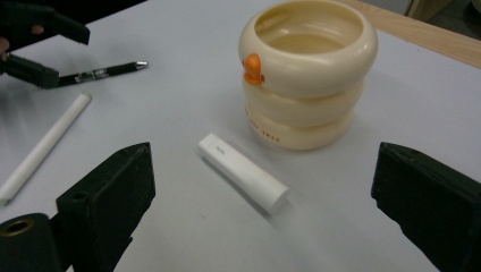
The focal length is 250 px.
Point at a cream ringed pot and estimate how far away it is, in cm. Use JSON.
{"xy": [305, 74], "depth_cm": 16.2}
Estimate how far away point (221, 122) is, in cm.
26.1
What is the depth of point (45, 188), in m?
0.23
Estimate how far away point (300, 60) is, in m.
0.16
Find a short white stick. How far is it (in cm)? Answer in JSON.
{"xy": [243, 172], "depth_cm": 19.8}
